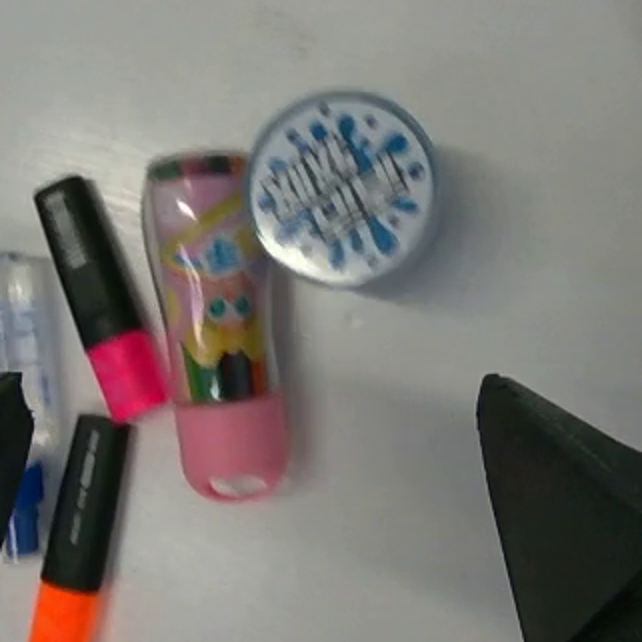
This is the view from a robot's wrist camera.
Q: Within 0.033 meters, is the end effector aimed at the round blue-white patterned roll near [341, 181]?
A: No.
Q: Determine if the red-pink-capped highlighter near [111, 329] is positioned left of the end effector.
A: Yes.
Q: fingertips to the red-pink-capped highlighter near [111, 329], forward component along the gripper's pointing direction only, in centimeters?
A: 11.5 centimeters.
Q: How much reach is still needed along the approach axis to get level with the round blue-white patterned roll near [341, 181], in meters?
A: 0.106 meters.
